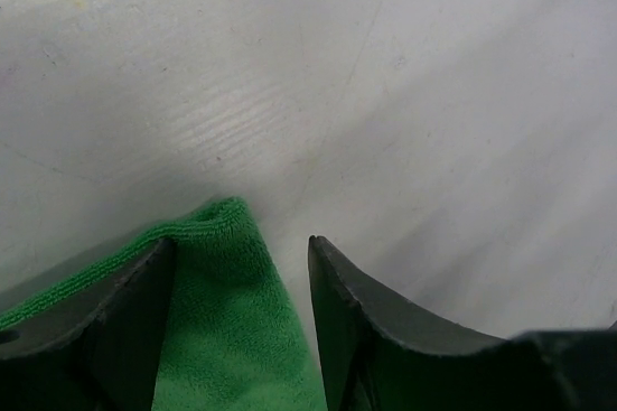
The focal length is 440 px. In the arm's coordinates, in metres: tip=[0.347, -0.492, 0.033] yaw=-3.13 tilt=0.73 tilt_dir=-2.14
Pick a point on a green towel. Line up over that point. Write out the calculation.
Green towel: pixel (237, 367)
Going straight down, the gripper lands at: (236, 236)
Error right in the image ≈ 0.001 m
Error up in the image ≈ -0.056 m
Image right, in the arm's axes = (cos(yaw), sin(yaw)) = (cos(-3.13), sin(-3.13)) = (-1.000, -0.012)
Image up, in the arm's axes = (-sin(yaw), cos(yaw)) = (0.012, -1.000)
Move = error right × image right + error up × image up = 0.001 × (-1.000, -0.012) + (-0.056) × (0.012, -1.000) = (-0.002, 0.056) m
Goal = tip + move = (0.347, -0.492) + (-0.002, 0.056) = (0.345, -0.436) m
Distance to move = √((-0.002)² + 0.056²) = 0.056 m
Lined up to begin with (within 0.02 m)? 0.056 ≥ 0.02, so no
